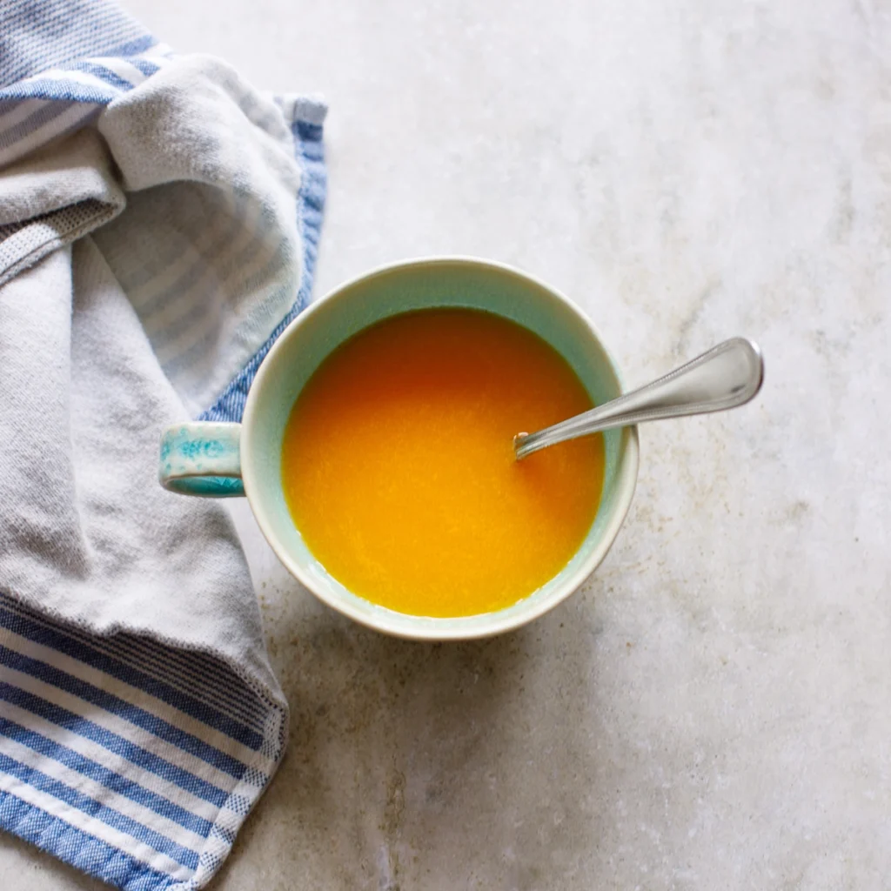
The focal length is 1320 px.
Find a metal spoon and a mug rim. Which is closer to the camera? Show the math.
Metal spoon: at (666, 396), depth: about 32.9 cm
Mug rim: at (441, 624), depth: about 37.2 cm
Comparison: 32.9 < 37.2
Closer to the camera: metal spoon
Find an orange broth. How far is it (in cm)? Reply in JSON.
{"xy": [439, 463], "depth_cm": 38.4}
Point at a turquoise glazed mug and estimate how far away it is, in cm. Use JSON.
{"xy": [299, 361], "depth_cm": 38.5}
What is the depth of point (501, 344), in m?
0.395
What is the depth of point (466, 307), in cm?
39.5
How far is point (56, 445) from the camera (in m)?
0.396
